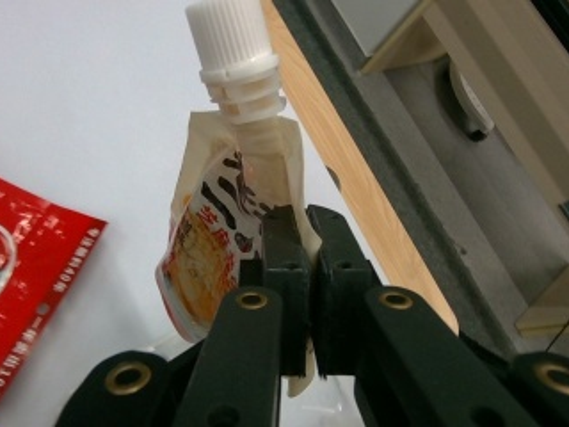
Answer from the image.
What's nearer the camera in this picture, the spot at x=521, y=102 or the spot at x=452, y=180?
the spot at x=521, y=102
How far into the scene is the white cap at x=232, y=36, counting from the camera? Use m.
approximately 0.08 m
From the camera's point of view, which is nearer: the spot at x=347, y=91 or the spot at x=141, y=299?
the spot at x=141, y=299
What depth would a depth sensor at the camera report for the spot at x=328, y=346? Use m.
approximately 0.08 m
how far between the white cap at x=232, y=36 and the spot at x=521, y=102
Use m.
approximately 1.38 m
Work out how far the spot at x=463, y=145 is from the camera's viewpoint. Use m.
approximately 1.73 m
